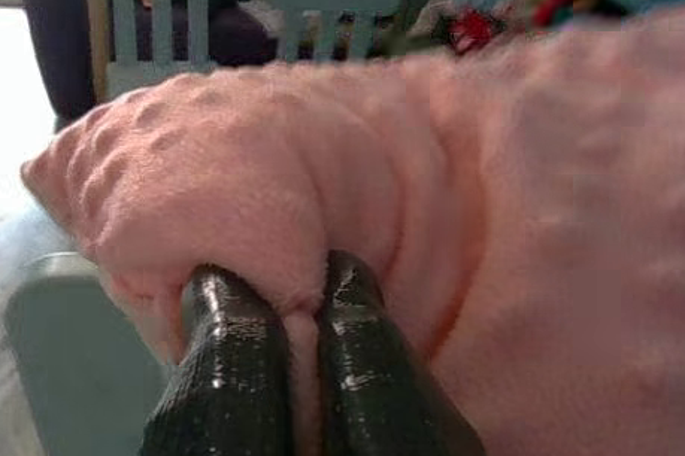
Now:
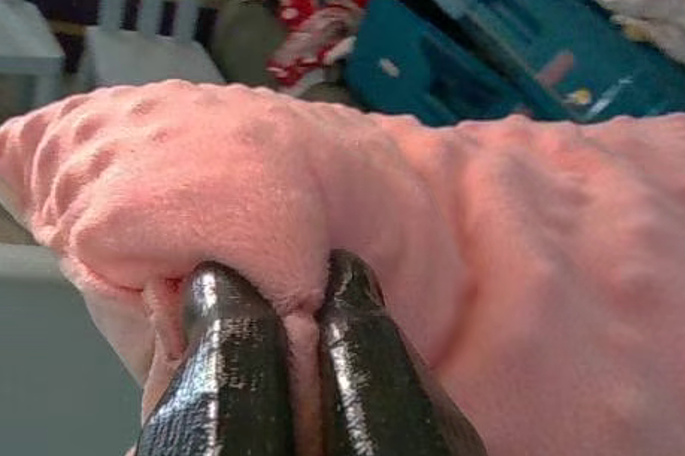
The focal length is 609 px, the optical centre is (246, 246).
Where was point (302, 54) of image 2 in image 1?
hidden
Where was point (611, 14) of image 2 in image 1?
out of view
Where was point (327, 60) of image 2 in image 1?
hidden
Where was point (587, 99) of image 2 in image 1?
out of view
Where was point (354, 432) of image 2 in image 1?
on the gripper
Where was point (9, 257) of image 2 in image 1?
hidden
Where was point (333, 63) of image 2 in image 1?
hidden
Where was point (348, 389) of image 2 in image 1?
on the gripper
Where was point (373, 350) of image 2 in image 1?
on the gripper
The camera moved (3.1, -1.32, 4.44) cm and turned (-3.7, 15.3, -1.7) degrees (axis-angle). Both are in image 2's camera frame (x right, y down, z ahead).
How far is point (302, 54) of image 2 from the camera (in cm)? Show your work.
Same point in image 1: hidden, so can't triangulate
Depth by eye ≈ 120.6 cm
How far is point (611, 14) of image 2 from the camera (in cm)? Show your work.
Same point in image 1: out of view, so can't triangulate
Depth by eye ≈ 82.5 cm
